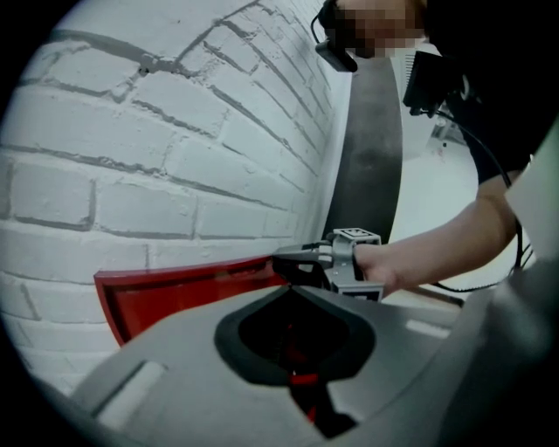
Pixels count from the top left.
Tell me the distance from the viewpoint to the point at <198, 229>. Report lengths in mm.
156 mm
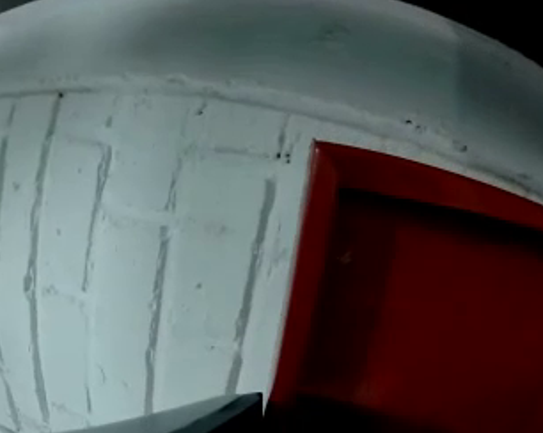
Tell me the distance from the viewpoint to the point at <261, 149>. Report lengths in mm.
172 mm
